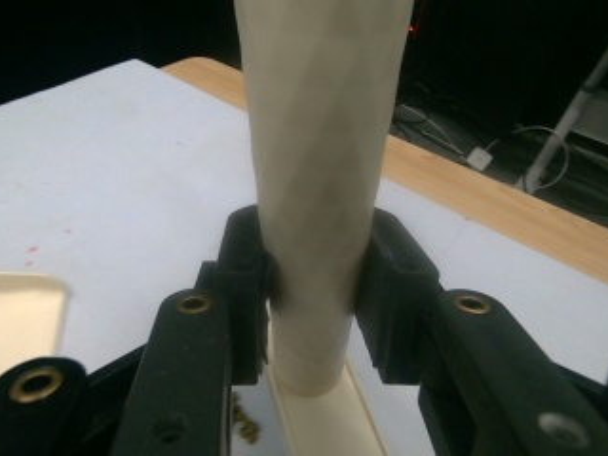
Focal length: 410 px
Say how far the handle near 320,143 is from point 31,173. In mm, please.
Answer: 314 millimetres.
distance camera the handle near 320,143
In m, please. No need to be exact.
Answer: 0.07 metres.
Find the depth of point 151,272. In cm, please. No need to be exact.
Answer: 25 centimetres.
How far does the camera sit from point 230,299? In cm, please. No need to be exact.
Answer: 8 centimetres.
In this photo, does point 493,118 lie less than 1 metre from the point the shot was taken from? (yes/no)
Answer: No.
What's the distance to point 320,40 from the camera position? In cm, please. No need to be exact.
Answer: 6 centimetres.
